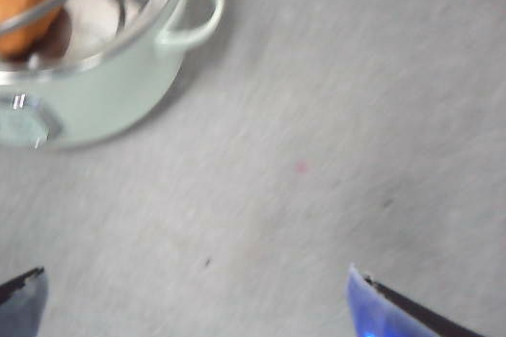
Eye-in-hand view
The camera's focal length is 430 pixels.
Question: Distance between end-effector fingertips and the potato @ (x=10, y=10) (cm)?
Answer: 30

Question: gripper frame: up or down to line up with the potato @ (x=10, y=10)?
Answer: up

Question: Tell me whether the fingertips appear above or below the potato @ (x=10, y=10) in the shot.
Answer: below

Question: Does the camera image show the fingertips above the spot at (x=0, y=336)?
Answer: yes

